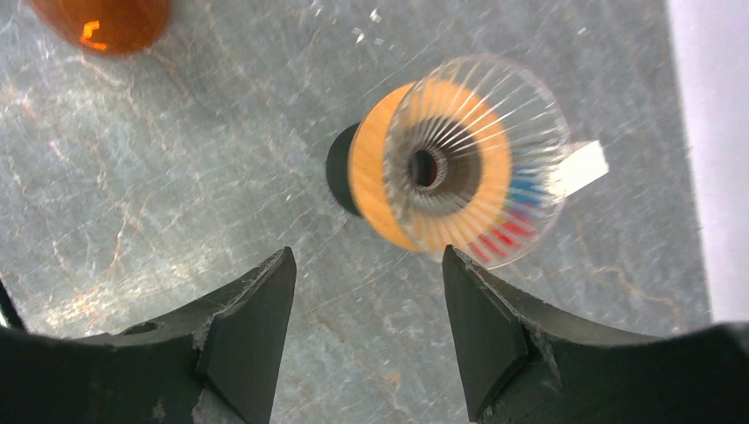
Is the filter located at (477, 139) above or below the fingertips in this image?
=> above
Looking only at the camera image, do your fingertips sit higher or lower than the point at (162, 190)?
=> lower
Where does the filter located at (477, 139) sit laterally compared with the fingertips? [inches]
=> 2.5 inches to the right
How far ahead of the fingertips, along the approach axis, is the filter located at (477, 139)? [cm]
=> 9.8 centimetres
